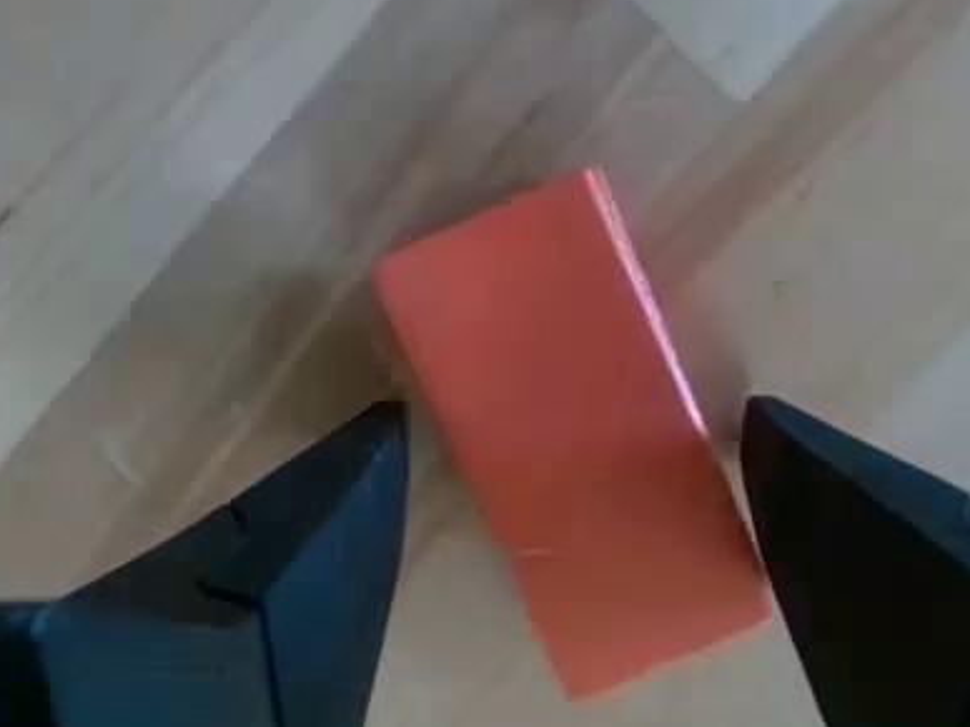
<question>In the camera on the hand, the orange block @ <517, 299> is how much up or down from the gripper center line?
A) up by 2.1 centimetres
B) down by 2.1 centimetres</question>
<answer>A</answer>
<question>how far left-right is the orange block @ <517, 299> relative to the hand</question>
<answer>Left by 0.9 centimetres.</answer>
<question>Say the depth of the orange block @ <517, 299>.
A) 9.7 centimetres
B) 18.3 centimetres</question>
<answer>A</answer>
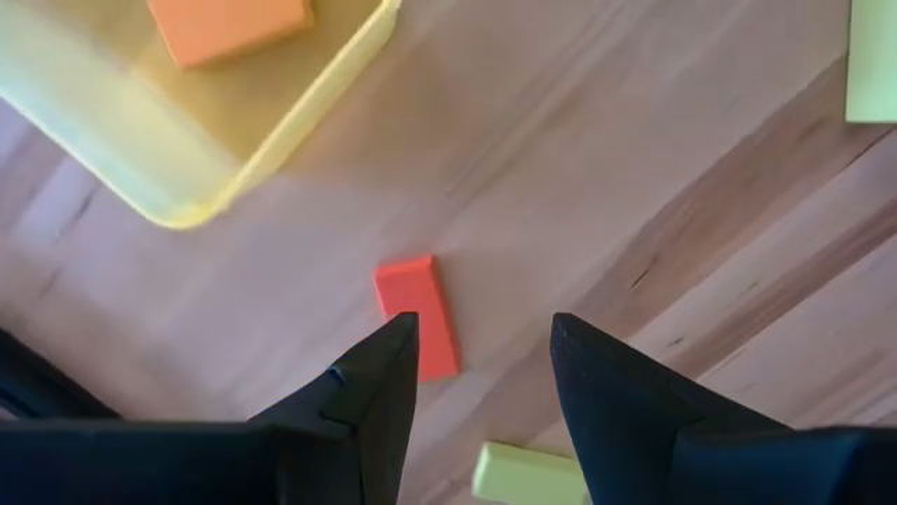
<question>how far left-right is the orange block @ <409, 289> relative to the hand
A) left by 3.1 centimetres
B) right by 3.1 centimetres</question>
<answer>A</answer>
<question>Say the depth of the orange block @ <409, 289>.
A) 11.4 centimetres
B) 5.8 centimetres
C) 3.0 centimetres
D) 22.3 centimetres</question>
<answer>D</answer>
